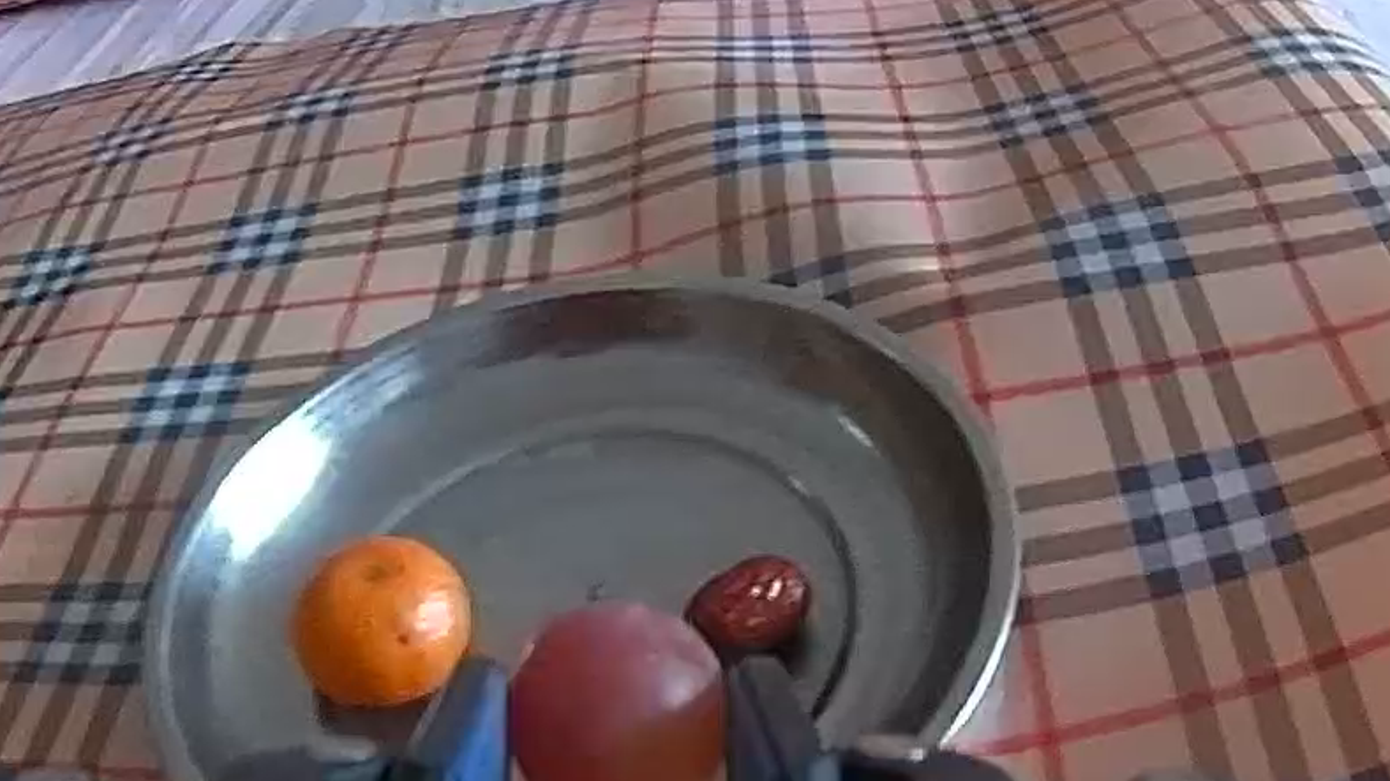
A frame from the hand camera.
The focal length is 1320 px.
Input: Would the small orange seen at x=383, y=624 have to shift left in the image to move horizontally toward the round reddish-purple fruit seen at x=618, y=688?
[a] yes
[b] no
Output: b
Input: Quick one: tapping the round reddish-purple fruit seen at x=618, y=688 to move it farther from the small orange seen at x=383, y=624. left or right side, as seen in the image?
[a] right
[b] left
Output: b
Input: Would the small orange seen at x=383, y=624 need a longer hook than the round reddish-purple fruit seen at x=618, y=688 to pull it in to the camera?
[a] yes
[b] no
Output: a
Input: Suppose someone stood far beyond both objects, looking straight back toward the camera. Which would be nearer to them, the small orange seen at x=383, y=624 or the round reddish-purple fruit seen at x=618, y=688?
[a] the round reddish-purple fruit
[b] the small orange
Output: b
